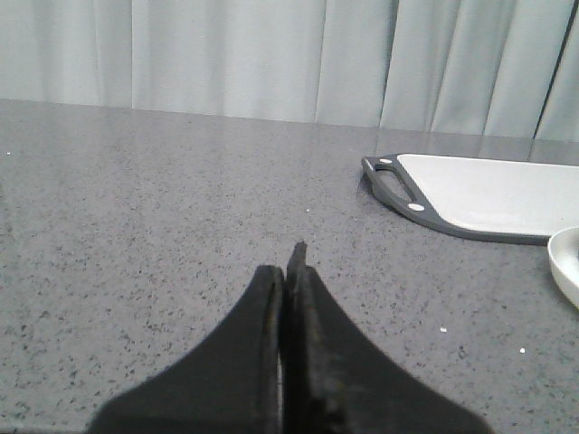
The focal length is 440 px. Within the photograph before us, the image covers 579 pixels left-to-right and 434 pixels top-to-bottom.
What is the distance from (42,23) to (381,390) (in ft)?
2.68

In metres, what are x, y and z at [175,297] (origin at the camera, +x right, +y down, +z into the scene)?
(-0.072, 0.063, 0.279)

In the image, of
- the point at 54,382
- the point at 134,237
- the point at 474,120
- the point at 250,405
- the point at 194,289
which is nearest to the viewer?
the point at 250,405

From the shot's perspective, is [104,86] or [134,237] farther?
[104,86]

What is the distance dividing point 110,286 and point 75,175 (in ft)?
0.72

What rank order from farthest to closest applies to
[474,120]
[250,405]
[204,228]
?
[474,120], [204,228], [250,405]

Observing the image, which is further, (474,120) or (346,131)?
(474,120)

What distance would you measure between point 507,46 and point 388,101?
0.21 m

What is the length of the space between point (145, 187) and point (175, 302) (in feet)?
0.66

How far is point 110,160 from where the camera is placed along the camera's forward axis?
0.51 m

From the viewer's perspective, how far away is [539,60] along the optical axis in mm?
756

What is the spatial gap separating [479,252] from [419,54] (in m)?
0.48

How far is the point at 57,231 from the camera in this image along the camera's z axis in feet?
1.14

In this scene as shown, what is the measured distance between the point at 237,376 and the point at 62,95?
0.81 meters

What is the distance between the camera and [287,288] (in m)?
0.12

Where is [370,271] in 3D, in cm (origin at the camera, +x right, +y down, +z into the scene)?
(5.9, 5.5, 32.6)

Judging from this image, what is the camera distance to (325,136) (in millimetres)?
698

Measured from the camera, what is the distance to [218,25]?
2.365ft

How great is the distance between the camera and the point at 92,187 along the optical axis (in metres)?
0.43

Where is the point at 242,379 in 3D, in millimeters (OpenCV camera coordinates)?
(-7, 27, 66)

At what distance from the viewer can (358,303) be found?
28.8 centimetres

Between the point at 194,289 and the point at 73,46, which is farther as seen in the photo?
the point at 73,46

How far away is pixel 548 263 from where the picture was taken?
14.08 inches
